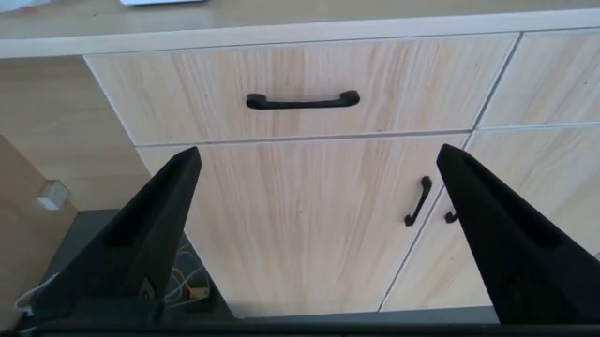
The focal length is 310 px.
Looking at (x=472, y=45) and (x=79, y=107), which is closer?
(x=472, y=45)

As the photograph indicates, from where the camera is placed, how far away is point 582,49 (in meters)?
0.365

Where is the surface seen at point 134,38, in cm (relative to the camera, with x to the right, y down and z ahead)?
(-16.7, -12.9, 31.0)

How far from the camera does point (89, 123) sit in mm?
943

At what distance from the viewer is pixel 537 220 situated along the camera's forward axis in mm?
84

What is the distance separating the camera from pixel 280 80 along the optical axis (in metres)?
0.352

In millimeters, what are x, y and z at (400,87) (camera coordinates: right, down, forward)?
(124, -97, 378)

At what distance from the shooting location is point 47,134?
3.163 ft

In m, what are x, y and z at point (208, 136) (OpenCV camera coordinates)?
(-0.122, -0.041, 0.414)

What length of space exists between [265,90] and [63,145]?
0.974 m

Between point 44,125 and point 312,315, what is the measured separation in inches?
40.54

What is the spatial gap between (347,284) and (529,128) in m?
0.578

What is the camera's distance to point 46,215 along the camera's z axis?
3.745 ft

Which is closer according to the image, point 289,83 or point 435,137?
point 289,83

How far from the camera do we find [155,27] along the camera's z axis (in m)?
0.318

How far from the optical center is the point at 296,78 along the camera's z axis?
1.154 ft

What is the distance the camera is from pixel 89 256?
0.227 feet

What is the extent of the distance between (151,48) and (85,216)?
1.222 m

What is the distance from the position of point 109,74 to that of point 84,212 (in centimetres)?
118.6

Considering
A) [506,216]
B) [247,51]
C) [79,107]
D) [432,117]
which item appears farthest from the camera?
[79,107]

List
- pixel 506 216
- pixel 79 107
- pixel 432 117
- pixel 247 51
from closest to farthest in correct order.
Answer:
1. pixel 506 216
2. pixel 247 51
3. pixel 432 117
4. pixel 79 107

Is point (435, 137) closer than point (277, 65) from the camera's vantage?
No

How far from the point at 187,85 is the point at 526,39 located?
1.264ft
